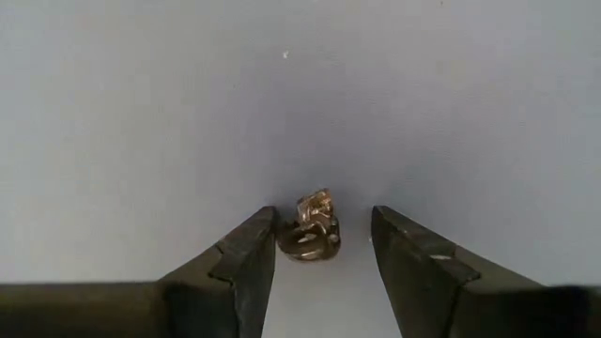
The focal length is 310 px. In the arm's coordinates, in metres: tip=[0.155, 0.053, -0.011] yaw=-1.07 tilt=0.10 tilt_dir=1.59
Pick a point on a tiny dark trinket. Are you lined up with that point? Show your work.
Tiny dark trinket: pixel (308, 234)
Where the gripper would land: (327, 221)
Offset right in the picture ≈ -0.006 m
Offset up in the picture ≈ 0.001 m
Picture right, in the arm's axes = (cos(yaw), sin(yaw)) = (cos(-1.07), sin(-1.07)) = (0.480, -0.877)
Picture up, in the arm's axes = (-sin(yaw), cos(yaw)) = (0.877, 0.480)
Move = offset right * picture right + offset up * picture up = -0.006 * (0.480, -0.877) + 0.001 * (0.877, 0.480) = (-0.002, 0.006) m
Target = tip + move = (0.155, 0.053) + (-0.002, 0.006) = (0.153, 0.059) m
Distance to move = sqrt((-0.002)^2 + 0.006^2) = 0.006 m
Lined up (within 0.02 m)? 0.006 < 0.02, so yes
